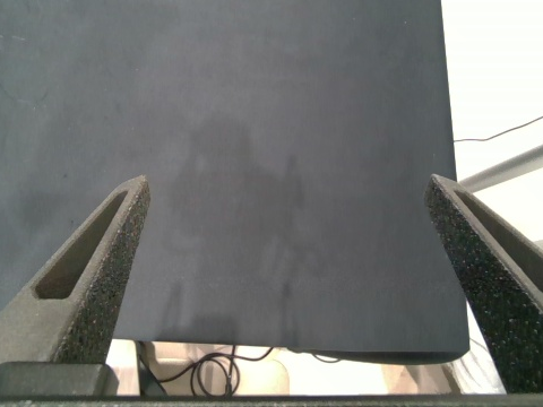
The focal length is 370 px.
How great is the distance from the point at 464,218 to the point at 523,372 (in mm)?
39

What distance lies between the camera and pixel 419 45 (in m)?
0.448

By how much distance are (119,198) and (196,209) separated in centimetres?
24.4

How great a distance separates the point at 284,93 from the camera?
398 mm

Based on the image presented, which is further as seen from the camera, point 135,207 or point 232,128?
point 232,128

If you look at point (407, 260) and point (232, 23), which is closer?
point (407, 260)

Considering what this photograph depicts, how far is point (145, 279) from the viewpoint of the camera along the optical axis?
325 millimetres

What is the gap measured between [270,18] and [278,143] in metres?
0.153

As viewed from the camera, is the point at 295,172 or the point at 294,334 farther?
the point at 295,172

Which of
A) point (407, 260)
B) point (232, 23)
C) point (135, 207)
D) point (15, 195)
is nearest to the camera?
point (135, 207)

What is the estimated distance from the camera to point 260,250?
1.155ft

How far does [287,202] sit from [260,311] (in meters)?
0.108

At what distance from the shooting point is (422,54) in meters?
0.445

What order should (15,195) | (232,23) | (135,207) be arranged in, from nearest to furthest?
(135,207)
(15,195)
(232,23)

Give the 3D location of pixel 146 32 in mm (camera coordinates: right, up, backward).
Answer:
(-134, 183, -385)

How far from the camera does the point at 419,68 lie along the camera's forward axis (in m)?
0.439

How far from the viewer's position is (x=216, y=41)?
1.306ft

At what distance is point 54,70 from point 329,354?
39.5 cm

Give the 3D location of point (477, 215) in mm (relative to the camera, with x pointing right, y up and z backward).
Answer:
(58, -3, -106)

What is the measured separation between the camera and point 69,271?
3.29 inches

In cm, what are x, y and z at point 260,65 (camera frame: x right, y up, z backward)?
(-1.3, 15.2, -40.1)

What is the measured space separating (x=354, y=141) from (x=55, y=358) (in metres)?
0.371

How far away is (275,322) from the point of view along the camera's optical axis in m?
0.339
